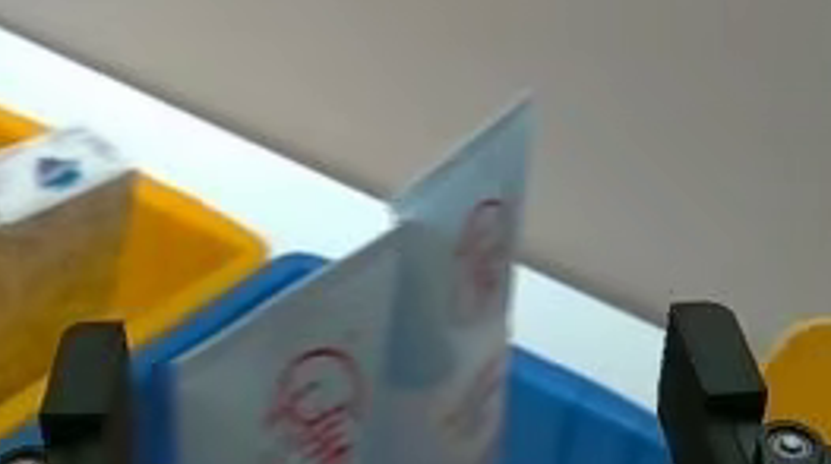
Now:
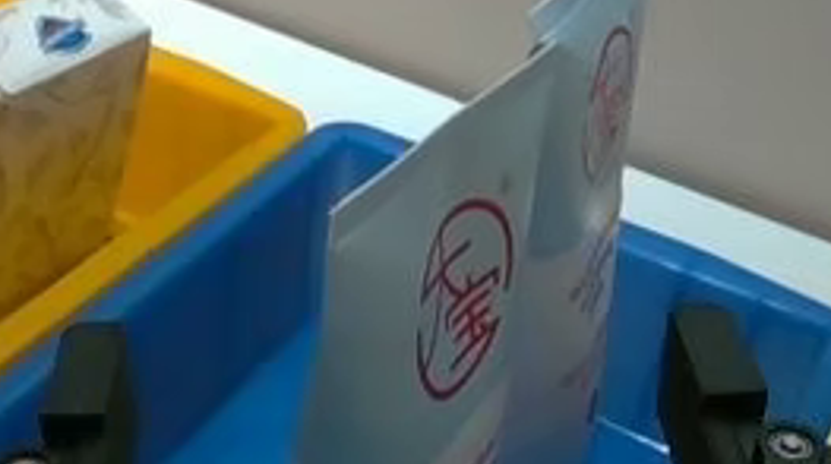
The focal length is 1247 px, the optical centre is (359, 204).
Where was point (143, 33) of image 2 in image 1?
[128, 172]
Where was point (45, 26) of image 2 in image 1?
[43, 165]
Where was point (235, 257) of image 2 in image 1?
hidden
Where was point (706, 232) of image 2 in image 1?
[642, 358]
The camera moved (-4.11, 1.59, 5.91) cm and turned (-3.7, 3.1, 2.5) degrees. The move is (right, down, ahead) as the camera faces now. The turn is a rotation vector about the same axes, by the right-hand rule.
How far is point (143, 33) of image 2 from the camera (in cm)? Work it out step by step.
Same point in image 1: (128, 172)
Lens distortion: small
Without the rotation = (128, 172) rotated by (3.7, -3.1, -2.5) degrees = (54, 102)
Shift in x = 54 - 143 = -89 px
Pixels from centre = 54 - 359 = -305 px
Depth = (focal length × move right - pixels from centre × move ahead) / shift = (1247 × (-4.11) - (-305) × 5.91) / (-89) = (-5125.17 - (-1802.55)) / (-89) = -3322.62 / (-89) = 37.3 cm
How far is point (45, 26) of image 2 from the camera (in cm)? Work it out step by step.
Same point in image 1: (43, 165)
Lens distortion: small
Without the rotation = (43, 165) rotated by (3.7, -3.1, -2.5) degrees = (-34, 99)
Shift in x = -34 - 45 = -79 px
Pixels from centre = -34 - 359 = -393 px
Depth = (focal length × move right - pixels from centre × move ahead) / shift = (1247 × (-4.11) - (-393) × 5.91) / (-79) = (-5125.17 - (-2322.63)) / (-79) = -2802.54 / (-79) = 35.5 cm
